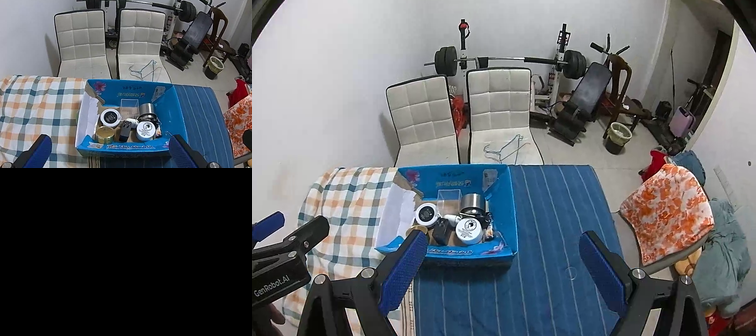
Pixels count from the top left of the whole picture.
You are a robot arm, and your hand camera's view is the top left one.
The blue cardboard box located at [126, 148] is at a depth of 40 centimeters.
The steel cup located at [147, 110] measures 6 centimeters across.
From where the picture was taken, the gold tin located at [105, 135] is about 46 centimeters away.
